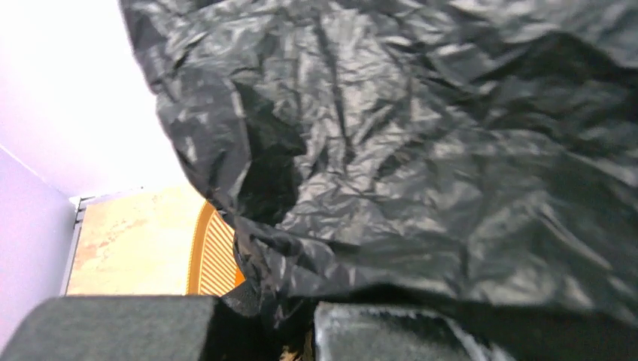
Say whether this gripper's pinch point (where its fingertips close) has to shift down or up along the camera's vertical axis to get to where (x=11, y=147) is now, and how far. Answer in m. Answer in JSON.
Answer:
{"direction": "up", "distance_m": 0.090}

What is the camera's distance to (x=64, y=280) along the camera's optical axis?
0.61m

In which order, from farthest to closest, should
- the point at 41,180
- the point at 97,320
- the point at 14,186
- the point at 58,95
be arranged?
the point at 41,180
the point at 14,186
the point at 58,95
the point at 97,320

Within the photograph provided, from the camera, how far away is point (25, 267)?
1.841 feet

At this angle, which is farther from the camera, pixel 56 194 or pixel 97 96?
pixel 56 194

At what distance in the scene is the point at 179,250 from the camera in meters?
0.61

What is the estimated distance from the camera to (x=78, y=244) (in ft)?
2.08

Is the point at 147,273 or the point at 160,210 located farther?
the point at 160,210

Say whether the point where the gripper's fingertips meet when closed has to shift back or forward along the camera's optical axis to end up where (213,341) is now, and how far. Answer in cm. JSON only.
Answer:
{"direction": "back", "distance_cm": 11.5}

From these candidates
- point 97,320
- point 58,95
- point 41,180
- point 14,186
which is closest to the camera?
point 97,320

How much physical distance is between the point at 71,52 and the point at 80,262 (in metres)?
0.38

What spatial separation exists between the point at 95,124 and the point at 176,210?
0.22 metres

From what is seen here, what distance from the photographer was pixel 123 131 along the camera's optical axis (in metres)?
0.62

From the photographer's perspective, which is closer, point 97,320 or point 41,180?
point 97,320

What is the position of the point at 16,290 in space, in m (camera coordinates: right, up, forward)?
(-0.513, -0.179, 0.533)

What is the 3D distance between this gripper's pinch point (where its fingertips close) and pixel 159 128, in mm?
591

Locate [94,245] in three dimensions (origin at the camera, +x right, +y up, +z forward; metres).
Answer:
(-0.455, -0.123, 0.632)

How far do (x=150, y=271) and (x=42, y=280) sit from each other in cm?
19.7

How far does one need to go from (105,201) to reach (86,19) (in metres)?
0.38

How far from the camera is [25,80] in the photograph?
0.50 meters

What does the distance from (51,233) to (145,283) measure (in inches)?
9.53

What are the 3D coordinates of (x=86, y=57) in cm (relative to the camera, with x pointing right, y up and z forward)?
(-37.2, 19.7, 49.9)

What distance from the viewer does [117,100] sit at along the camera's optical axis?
566 millimetres

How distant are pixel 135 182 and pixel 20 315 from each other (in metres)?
0.30

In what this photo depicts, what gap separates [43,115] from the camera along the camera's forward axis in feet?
1.81

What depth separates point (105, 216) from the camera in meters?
0.67

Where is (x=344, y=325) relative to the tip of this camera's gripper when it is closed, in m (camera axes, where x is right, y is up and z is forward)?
(0.010, 0.010, -0.116)
